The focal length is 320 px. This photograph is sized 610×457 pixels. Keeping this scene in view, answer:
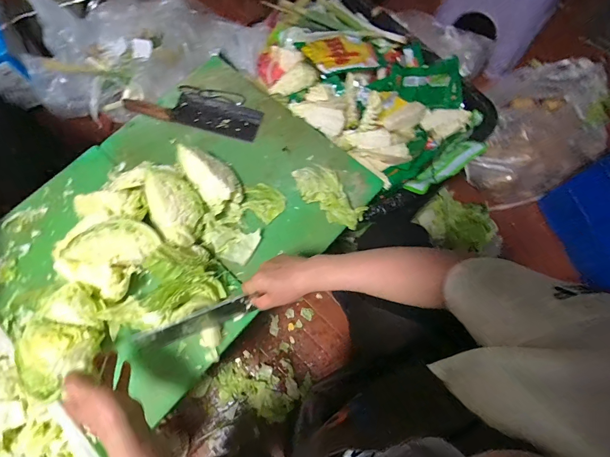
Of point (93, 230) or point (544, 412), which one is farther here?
point (93, 230)

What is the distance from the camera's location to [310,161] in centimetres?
71.6

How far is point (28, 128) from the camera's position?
1.110 m

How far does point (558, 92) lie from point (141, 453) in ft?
4.714

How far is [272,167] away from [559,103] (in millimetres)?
1037

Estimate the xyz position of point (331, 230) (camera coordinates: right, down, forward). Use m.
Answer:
(0.056, 0.004, 0.680)

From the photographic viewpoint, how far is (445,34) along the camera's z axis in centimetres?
107.2

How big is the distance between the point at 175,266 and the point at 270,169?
301mm

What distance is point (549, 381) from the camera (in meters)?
0.194

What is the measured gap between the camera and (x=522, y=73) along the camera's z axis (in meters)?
1.093

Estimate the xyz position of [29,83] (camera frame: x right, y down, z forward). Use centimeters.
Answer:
(-91.3, -48.0, 106.3)

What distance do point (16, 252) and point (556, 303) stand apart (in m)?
0.887

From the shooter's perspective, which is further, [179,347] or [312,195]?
[312,195]

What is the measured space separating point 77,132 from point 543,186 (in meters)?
1.558

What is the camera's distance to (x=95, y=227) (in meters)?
0.571

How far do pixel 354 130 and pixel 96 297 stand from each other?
0.654 metres

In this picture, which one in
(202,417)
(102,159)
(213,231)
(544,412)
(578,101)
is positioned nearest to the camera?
(544,412)

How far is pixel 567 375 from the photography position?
0.623 ft

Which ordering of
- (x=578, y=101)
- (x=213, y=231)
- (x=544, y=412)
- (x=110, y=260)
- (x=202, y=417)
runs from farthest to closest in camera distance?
(x=578, y=101), (x=202, y=417), (x=213, y=231), (x=110, y=260), (x=544, y=412)

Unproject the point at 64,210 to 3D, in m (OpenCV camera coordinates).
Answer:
(-0.517, -0.039, 0.689)

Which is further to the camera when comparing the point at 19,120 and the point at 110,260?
the point at 19,120

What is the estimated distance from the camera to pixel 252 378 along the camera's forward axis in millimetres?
853

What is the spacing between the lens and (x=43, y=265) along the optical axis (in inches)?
25.57
